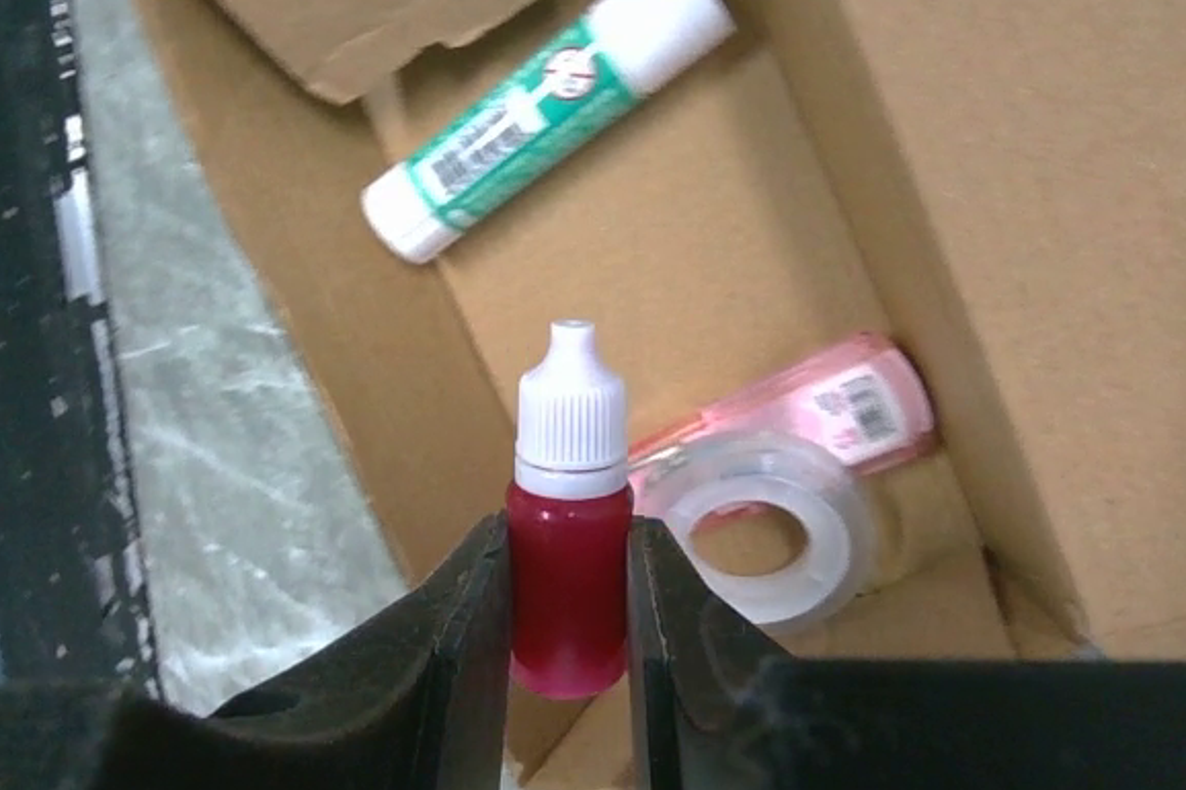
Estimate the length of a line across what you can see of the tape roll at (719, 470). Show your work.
True size ~ 4.7 cm
Edges: (695, 439), (847, 600)
Apparent size = sqrt((847 - 695)**2 + (600 - 439)**2) = 221 px
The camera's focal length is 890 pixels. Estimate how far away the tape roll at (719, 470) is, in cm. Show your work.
Depth = focal length * true size / apparent size = 890 * 4.7 / 221 = 18.9 cm
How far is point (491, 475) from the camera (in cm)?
20.1
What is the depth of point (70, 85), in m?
0.23
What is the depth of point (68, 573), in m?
0.26
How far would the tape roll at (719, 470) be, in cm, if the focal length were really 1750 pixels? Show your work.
Depth = focal length * true size / apparent size = 1750 * 4.7 / 221 = 37.2 cm
